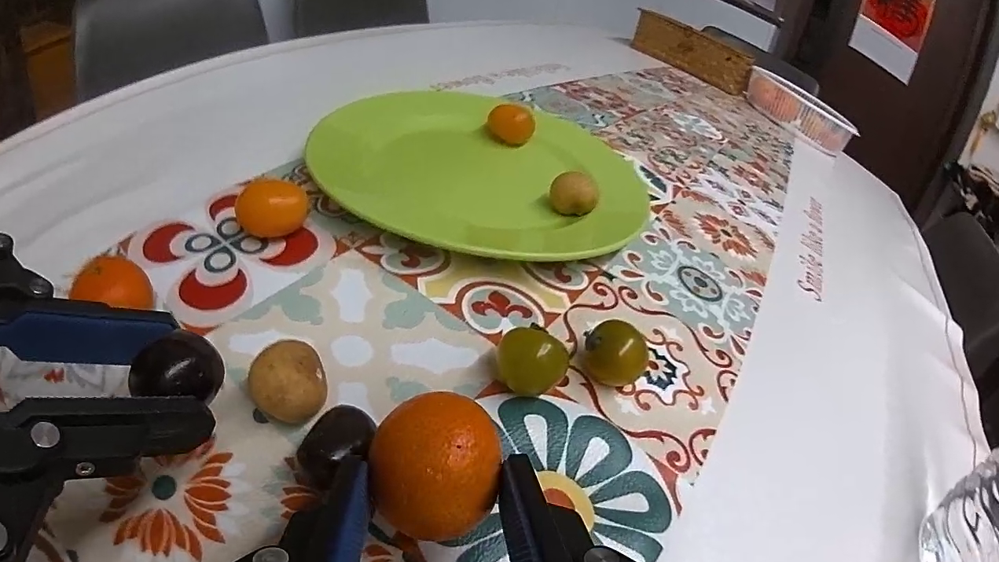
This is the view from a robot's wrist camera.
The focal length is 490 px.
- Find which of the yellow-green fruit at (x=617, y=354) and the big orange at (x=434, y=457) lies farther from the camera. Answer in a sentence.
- Measured from the camera, the farther of the yellow-green fruit at (x=617, y=354) and the big orange at (x=434, y=457) is the yellow-green fruit.
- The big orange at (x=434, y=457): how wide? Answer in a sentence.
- A grasp on the big orange at (x=434, y=457) requires a jaw opening of about 3.2 centimetres.
